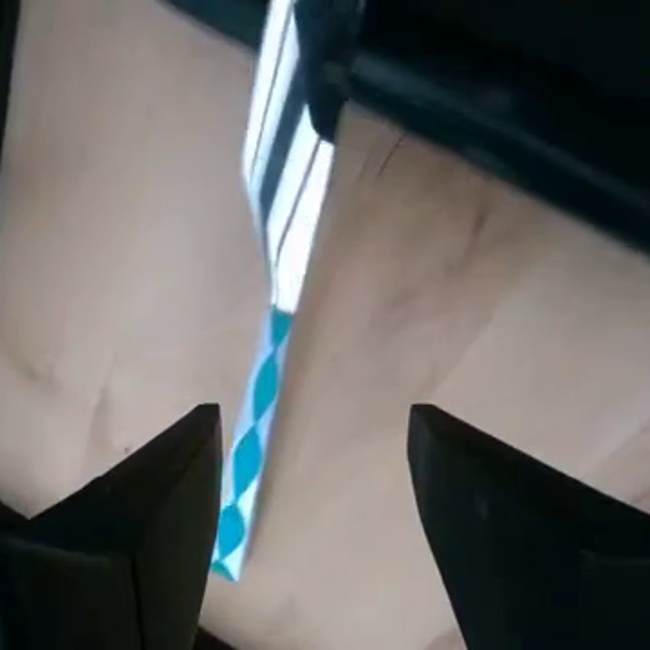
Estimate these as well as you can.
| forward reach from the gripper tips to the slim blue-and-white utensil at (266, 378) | 6 centimeters |
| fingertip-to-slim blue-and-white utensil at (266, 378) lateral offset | left: 1 centimeter |
